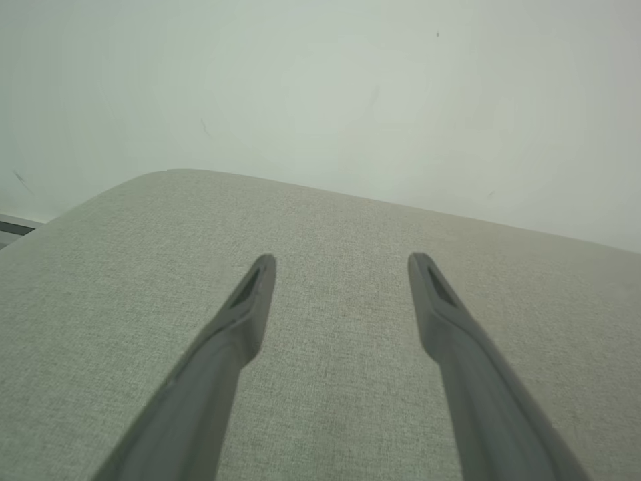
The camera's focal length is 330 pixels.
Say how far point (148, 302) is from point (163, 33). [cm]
57 centimetres
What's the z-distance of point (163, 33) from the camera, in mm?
605 millimetres
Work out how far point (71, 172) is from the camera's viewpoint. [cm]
77 centimetres
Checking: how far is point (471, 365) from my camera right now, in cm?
7 centimetres
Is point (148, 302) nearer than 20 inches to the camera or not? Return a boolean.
True
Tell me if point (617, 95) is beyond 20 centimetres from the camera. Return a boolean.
True
